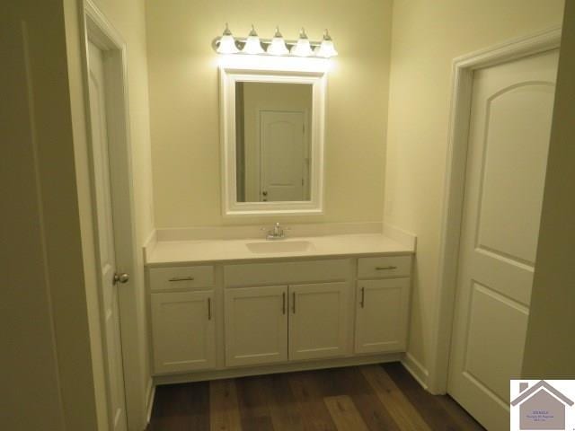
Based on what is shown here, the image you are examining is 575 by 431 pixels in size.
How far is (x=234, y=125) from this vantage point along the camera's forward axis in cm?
269

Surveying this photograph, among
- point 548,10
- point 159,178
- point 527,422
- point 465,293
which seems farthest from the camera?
point 159,178

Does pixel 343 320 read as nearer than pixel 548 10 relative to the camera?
No

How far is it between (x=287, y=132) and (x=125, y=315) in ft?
5.27

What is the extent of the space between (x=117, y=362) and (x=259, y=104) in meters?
1.81

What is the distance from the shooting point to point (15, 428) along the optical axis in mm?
1127

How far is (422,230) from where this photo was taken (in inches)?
96.0

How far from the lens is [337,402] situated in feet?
7.54

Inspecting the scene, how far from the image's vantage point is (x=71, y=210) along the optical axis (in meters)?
1.08

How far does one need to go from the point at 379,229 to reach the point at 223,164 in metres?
1.28

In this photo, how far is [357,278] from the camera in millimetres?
2521

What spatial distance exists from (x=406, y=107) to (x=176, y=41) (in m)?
1.57

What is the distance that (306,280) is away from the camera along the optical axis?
2.45 meters

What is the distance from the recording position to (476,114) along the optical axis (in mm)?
2041

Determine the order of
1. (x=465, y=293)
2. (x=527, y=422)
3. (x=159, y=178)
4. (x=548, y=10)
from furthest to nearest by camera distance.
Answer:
(x=159, y=178) > (x=465, y=293) > (x=548, y=10) > (x=527, y=422)

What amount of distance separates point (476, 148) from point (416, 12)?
3.32ft

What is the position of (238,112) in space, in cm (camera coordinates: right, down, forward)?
(-34, -71, 269)

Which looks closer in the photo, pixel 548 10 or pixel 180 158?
pixel 548 10

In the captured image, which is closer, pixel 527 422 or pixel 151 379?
pixel 527 422

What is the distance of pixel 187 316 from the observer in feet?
7.68

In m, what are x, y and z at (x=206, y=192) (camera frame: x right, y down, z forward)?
(-0.57, -0.16, 2.72)

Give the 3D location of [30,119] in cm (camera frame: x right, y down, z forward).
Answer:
(-68, -25, 103)

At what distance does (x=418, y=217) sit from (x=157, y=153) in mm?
1757
